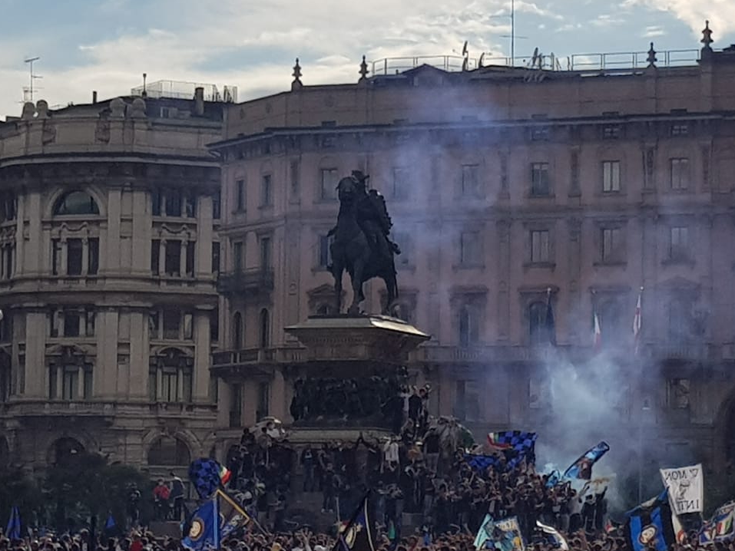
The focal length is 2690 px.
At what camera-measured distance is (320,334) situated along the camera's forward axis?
51528 millimetres

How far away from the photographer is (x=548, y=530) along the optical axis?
4441 cm

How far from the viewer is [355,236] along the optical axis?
174 ft

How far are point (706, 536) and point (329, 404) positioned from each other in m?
8.33

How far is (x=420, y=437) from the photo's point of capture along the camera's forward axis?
53818 millimetres

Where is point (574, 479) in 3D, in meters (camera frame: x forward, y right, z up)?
(64.25, 4.94, -4.86)

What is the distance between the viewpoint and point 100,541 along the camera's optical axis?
5038 centimetres

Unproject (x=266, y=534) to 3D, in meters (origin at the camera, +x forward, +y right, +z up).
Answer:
(45.90, -1.72, -4.40)

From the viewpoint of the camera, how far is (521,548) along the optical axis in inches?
1513

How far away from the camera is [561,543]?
42.8 meters

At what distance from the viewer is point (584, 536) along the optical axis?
51072mm

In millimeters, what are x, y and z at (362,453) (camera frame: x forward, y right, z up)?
(51780, -102, -3424)

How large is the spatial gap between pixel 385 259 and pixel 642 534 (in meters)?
18.0

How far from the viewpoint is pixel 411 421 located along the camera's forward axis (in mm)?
53779
